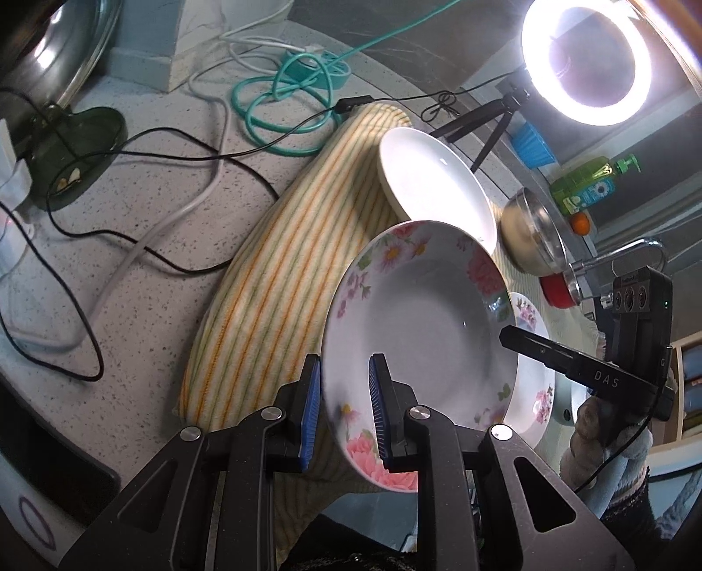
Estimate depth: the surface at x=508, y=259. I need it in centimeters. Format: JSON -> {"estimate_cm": 33.4}
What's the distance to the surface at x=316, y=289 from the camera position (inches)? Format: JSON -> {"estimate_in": 7.4}
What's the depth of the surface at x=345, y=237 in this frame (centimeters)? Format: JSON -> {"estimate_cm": 21.2}
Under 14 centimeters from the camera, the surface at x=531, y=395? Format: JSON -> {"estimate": false}
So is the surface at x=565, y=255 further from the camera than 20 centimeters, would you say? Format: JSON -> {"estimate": true}
